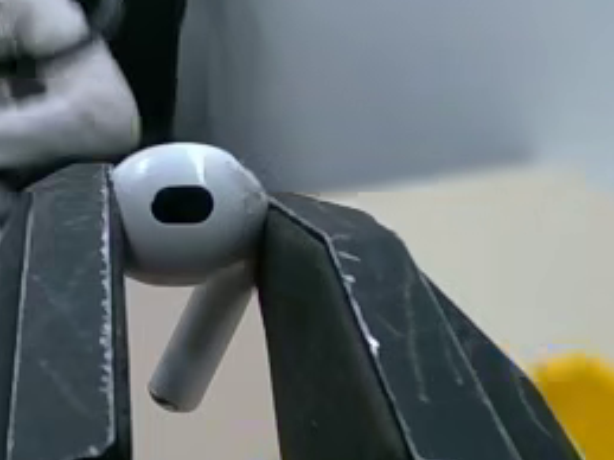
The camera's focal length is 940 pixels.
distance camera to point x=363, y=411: 0.07 metres
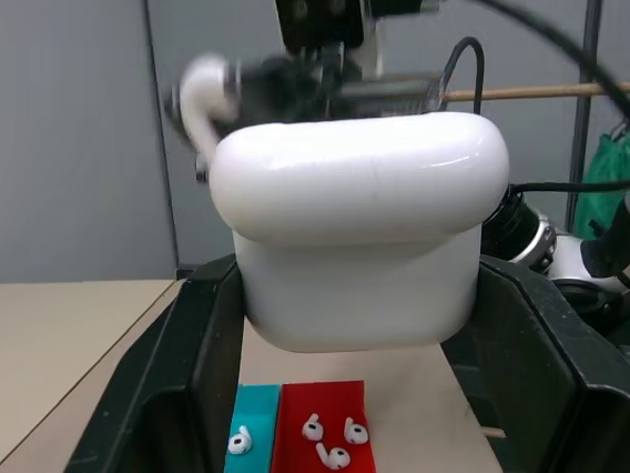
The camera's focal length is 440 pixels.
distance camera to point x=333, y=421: 0.33 metres
